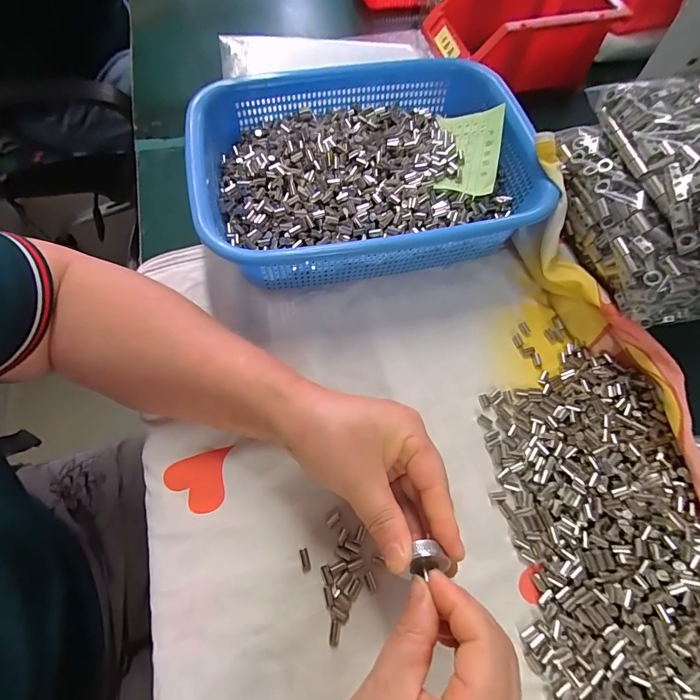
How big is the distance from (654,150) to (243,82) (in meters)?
0.328

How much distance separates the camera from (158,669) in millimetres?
229

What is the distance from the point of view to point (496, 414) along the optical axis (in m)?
0.299

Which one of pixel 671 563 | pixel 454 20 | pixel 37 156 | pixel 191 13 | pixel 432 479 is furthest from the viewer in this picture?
pixel 37 156

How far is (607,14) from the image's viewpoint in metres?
0.389

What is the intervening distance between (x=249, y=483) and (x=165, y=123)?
15.56 inches

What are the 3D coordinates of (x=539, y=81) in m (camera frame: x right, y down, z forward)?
(0.216, -0.306, 0.440)

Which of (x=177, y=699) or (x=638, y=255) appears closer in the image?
(x=177, y=699)

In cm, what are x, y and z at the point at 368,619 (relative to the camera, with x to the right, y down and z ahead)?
(1.1, 16.9, 24.3)

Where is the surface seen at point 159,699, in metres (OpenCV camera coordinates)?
(-0.110, 0.202, 0.223)

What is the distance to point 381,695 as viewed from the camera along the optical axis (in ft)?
0.540

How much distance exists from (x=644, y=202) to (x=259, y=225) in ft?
0.907

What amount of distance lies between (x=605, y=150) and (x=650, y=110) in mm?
31

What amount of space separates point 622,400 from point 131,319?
0.354 m

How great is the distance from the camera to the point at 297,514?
266 mm

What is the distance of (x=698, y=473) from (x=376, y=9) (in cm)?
66.8

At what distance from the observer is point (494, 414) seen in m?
0.299

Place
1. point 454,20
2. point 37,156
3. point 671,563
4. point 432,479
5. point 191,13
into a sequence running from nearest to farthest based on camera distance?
point 432,479, point 671,563, point 454,20, point 191,13, point 37,156

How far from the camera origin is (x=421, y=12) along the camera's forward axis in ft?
1.664

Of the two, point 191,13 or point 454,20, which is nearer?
point 454,20

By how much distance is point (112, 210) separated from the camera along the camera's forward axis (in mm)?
1188

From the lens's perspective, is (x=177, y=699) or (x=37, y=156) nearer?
(x=177, y=699)

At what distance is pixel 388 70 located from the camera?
1.202 feet
